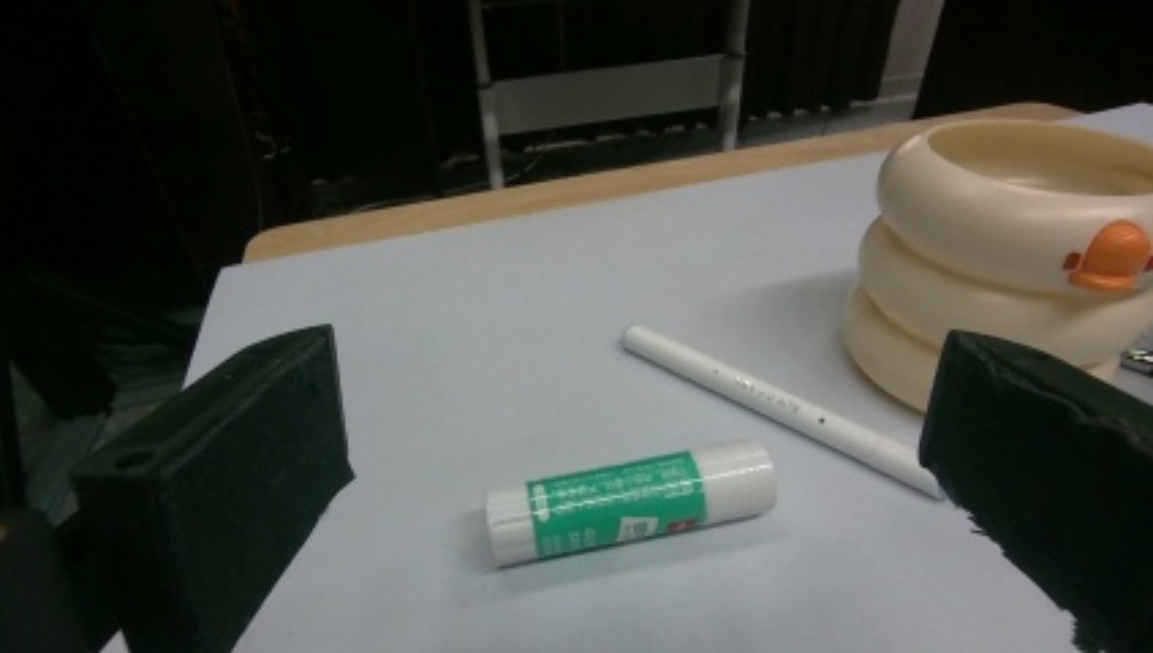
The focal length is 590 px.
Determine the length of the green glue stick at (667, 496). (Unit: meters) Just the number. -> 0.095
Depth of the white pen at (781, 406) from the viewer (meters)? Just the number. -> 0.239
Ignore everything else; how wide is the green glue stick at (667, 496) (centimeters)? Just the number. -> 2.6
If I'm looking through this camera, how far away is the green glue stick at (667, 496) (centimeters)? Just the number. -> 19.2
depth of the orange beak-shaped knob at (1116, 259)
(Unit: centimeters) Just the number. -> 17.7
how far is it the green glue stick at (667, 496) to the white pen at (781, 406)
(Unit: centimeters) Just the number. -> 7.5
